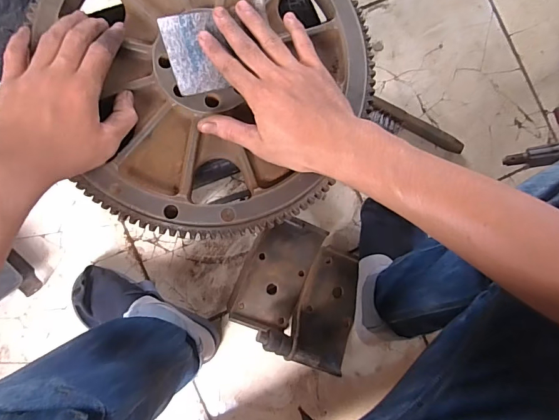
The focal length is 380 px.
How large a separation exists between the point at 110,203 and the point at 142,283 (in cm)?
32.1

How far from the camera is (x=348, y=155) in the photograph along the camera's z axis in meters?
0.301

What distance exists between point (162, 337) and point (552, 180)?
0.451m

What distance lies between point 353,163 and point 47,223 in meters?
0.584

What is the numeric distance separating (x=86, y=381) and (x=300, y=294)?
1.322ft

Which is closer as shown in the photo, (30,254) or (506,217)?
(506,217)

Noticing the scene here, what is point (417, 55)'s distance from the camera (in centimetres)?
72.4

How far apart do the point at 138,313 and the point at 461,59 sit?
2.367 ft

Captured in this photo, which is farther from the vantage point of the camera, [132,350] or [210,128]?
[132,350]

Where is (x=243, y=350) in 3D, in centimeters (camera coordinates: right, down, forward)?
(-6.5, 24.8, 68.1)

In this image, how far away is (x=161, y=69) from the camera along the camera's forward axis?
1.135ft

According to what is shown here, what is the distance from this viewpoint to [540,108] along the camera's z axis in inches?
29.27

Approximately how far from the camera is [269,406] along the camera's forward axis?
2.191 ft

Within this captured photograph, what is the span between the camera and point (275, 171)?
0.369m

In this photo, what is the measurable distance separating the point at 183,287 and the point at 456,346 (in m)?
0.450

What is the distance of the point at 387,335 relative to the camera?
549mm

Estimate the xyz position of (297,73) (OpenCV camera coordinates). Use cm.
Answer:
(1.5, -11.7, 32.8)

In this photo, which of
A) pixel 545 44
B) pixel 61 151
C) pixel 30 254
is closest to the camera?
pixel 61 151

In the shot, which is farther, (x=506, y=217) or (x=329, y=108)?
(x=329, y=108)

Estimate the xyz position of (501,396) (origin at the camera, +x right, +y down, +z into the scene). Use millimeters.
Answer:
(193, 162, 334)

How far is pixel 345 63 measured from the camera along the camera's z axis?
37.1 centimetres

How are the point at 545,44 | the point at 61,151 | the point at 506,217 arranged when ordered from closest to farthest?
the point at 506,217, the point at 61,151, the point at 545,44

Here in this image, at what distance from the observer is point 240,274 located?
0.668m
